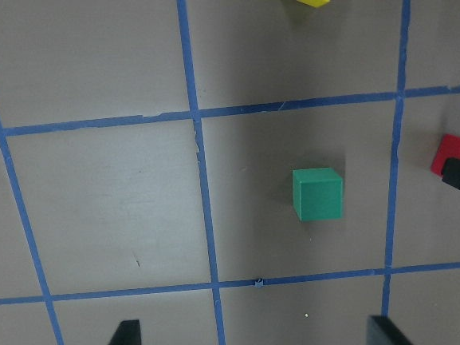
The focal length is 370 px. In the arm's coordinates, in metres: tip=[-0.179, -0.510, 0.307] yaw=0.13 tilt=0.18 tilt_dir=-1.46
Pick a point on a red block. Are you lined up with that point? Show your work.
Red block: at (456, 147)
Where the gripper would land: (233, 165)
Offset right in the picture ~ 0.256 m
Offset up in the picture ~ 0.021 m
Picture right, in the arm's axes = (cos(yaw), sin(yaw)) = (cos(0.13), sin(0.13)) = (0.992, 0.130)
Picture up, in the arm's axes = (-sin(yaw), cos(yaw)) = (-0.130, 0.992)
Move = offset right * picture right + offset up * picture up = 0.256 * (0.992, 0.130) + 0.021 * (-0.130, 0.992) = (0.251, 0.054) m
New position = tip + move = (-0.179, -0.510) + (0.251, 0.054) = (0.072, -0.456) m
Length of the move = sqrt(0.251**2 + 0.054**2) = 0.257 m
Lined up (within 0.02 m)? 0.257 >= 0.02, so no
